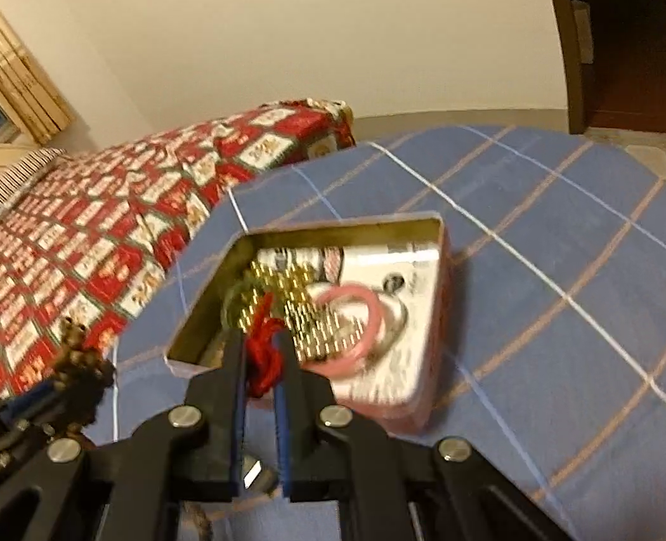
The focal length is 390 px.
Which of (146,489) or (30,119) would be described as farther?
(30,119)

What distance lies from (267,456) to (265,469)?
0.013 meters

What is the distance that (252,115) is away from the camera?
742mm

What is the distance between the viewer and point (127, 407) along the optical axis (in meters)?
0.305

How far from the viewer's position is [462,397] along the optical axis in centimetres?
23.1

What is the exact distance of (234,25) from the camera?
142.2 cm

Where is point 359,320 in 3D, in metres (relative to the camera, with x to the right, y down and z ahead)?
(0.021, 0.038, 0.297)

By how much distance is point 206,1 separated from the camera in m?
1.353

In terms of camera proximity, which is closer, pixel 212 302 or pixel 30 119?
pixel 212 302

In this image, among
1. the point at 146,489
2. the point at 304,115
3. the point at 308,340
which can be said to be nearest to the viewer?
the point at 146,489

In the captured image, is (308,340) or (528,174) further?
(528,174)

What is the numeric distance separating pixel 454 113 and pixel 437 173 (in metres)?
1.216

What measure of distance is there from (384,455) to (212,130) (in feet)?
2.683

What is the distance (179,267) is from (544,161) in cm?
41.1

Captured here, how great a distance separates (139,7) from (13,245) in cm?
139.2

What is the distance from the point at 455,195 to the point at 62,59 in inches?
96.88

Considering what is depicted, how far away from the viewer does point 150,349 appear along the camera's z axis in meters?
0.351

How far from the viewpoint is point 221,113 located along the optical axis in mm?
1907

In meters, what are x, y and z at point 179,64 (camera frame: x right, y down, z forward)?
(-0.760, -1.079, 1.703)

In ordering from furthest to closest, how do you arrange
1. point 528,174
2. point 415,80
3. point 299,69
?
point 299,69
point 415,80
point 528,174

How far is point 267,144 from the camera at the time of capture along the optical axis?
0.595 metres

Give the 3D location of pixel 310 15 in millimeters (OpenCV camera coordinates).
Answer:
(-43, -986, 1282)

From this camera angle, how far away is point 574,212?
0.913ft
